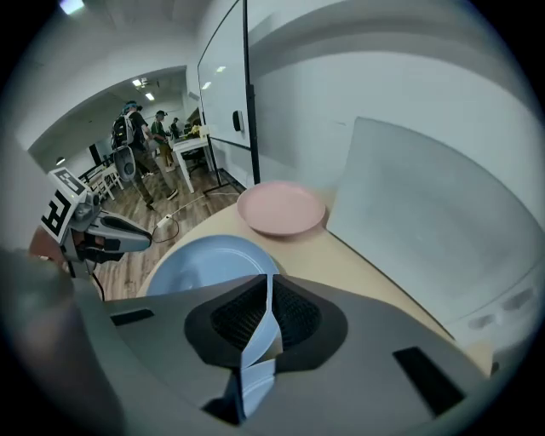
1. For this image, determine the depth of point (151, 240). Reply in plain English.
Looks like 1.26 m.
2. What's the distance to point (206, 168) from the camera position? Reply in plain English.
I'd estimate 2.83 m.
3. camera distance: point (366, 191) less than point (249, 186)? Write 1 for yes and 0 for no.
1
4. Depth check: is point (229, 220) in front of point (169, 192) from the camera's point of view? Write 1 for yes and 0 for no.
1
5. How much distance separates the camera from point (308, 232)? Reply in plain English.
The depth is 0.31 m.
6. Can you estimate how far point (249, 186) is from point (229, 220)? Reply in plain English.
Roughly 1.34 m in a straight line.
